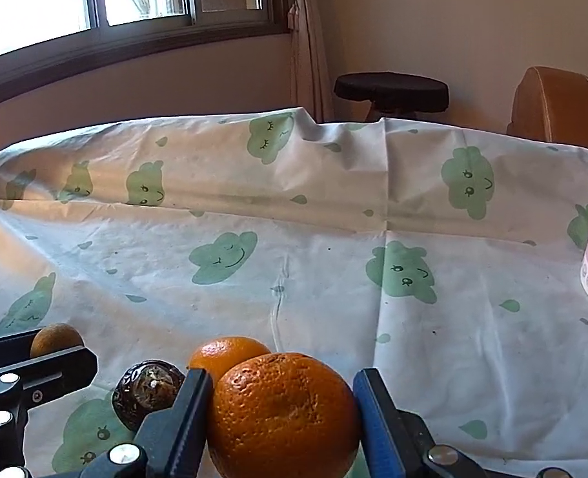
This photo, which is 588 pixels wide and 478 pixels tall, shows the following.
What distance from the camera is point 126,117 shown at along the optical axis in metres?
1.401

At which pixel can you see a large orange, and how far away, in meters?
(283, 427), 0.091 meters

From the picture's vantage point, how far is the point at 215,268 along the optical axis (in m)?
0.267

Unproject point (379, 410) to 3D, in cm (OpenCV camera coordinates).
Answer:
(2.2, 4.2, 9.1)

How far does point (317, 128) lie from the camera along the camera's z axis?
353 millimetres

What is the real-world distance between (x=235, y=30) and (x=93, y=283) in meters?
1.879

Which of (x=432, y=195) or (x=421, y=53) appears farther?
(x=421, y=53)

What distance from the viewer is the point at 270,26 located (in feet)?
6.528

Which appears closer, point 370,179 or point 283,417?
point 283,417

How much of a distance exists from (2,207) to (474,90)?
2.320 metres

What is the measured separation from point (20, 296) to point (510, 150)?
0.410m

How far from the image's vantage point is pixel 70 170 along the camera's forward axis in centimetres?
38.0

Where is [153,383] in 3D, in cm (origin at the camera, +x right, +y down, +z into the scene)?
(-6.1, 6.2, 15.7)

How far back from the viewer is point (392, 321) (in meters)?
0.209

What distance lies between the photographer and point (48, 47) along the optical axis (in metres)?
1.069

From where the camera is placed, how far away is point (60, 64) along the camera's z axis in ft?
3.586

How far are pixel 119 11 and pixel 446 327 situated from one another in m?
1.690

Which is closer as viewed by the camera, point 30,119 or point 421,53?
point 30,119
